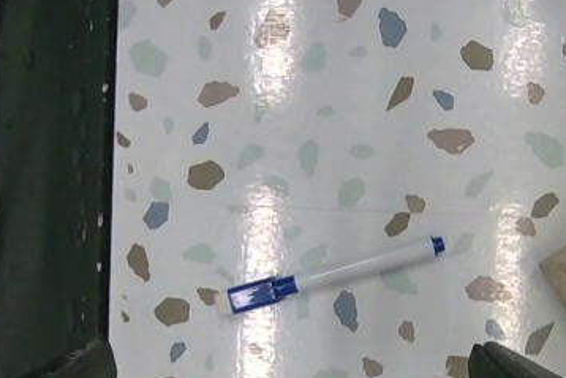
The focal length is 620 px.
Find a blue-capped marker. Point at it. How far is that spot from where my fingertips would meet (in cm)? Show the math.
Where the fingertips would meet: pixel (288, 358), depth ≈ 14.9 cm
Blue-capped marker: pixel (261, 293), depth ≈ 30.0 cm
Forward = object depth - fingertip depth = 30.0 - 14.9 = 15.1 cm
Right of the fingertips ≈ -1.4 cm
Down from the fingertips ≈ -1.3 cm
Total distance = √(forward² + right² + down²) = √(15.1² + (-1.4)² + (-1.3)²) = 15.2 cm
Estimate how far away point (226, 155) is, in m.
0.308
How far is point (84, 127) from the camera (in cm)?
31.7
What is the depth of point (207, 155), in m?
0.310
